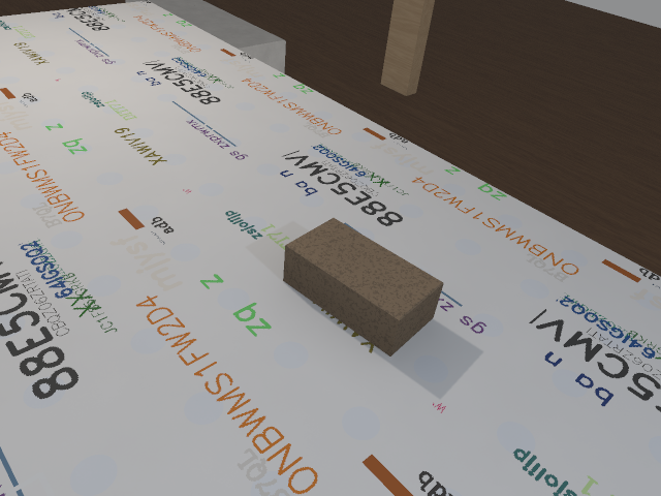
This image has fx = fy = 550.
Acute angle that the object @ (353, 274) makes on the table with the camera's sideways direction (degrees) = 42 deg
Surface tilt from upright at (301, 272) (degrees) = 0 deg
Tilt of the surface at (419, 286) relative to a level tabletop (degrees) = 0 deg
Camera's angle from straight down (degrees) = 52 deg
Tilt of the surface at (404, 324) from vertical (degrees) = 1 deg
